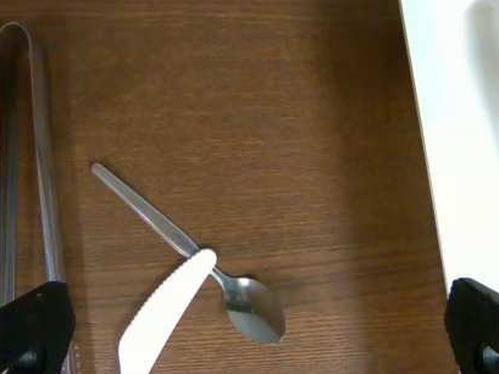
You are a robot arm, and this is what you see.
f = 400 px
Prompt: Is the white plastic knife on the gripper's right or left side?
Response: left

Prompt: Which way is the metal spoon at pixel (254,308) from the hand, and how far along each of the hand's axes (centimetres)? Digits only. Count right and down and forward as positive.
Response: [-0.4, +9.2, +8.5]

Prompt: how far till the fingertips are even with the white plastic knife
Give it in centimetres. Digits only.
Response: 8.3

